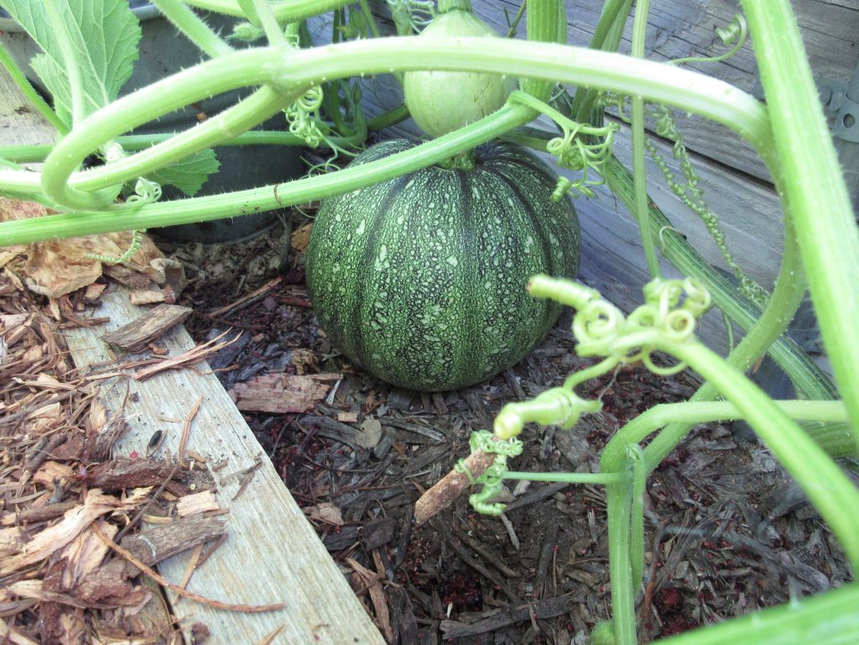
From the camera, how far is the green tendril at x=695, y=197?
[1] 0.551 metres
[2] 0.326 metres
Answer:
1
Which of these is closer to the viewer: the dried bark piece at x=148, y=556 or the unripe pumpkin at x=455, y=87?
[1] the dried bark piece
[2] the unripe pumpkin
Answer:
1
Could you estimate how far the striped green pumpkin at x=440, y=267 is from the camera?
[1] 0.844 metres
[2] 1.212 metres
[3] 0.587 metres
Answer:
3
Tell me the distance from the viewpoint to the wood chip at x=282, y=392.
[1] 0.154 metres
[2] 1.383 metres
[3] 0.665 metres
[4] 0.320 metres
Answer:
3
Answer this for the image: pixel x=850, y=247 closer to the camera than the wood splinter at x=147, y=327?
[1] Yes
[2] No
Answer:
1
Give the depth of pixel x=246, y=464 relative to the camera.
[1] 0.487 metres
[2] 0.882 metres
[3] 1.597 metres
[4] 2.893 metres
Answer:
1
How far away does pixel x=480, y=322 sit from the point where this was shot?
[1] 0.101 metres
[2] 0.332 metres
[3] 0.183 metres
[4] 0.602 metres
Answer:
4
